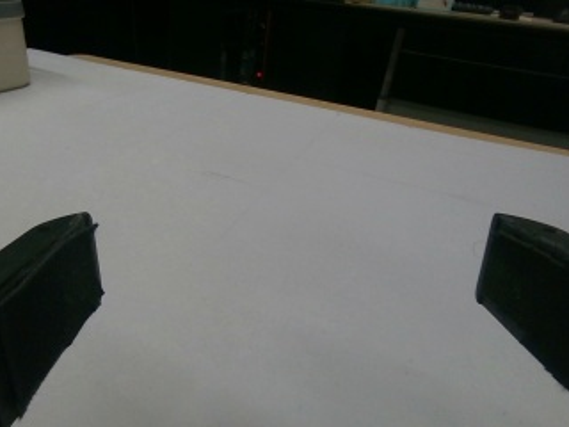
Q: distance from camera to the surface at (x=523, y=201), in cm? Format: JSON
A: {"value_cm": 36.0}
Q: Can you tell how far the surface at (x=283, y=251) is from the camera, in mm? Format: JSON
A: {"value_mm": 257}
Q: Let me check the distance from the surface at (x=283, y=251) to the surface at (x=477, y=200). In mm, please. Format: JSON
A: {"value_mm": 197}
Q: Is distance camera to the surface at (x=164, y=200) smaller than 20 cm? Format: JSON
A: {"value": false}
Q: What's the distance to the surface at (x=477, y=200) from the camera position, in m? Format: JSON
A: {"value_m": 0.351}
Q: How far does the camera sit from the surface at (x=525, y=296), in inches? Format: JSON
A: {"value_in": 3.0}
